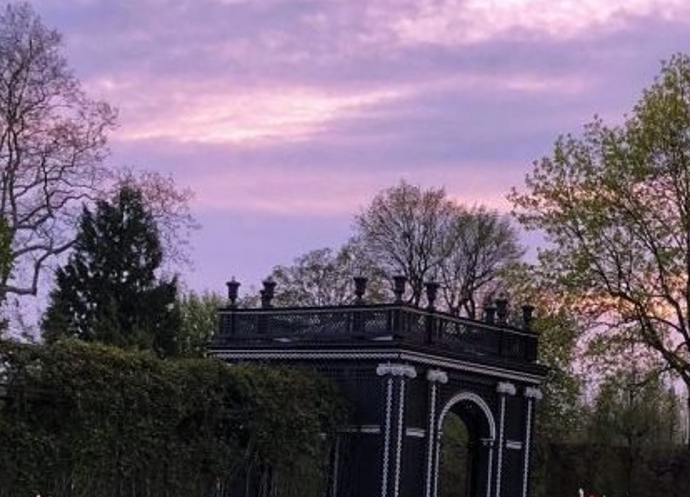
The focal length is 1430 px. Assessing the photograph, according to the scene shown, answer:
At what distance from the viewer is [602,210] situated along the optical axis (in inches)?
1628

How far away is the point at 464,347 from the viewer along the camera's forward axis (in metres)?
37.5

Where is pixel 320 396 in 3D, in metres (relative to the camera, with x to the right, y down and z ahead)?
(-0.60, 3.65, 35.38)

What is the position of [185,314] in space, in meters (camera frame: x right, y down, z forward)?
(-7.72, 3.23, 70.50)

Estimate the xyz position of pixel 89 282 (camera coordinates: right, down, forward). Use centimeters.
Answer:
(-1062, 145, 6074)

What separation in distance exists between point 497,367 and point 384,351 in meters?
4.15

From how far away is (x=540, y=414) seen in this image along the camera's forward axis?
171ft

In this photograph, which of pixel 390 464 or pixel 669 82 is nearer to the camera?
pixel 390 464

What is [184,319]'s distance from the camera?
6783cm

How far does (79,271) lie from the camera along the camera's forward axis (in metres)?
60.9

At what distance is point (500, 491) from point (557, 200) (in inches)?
368

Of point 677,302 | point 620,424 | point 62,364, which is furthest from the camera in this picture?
point 620,424

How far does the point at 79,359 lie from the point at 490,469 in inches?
482

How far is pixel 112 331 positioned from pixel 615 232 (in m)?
23.2

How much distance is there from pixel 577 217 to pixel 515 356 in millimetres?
5062

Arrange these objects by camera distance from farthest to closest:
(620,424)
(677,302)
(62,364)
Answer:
(620,424)
(677,302)
(62,364)

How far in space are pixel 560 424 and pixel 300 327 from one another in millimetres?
19016

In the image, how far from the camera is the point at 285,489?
35.1 metres

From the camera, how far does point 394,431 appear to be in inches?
1376

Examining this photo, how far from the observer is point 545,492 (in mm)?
41454

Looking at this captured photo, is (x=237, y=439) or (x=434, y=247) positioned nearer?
(x=237, y=439)

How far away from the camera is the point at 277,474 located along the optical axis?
3511 centimetres

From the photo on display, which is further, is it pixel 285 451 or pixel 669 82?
pixel 669 82
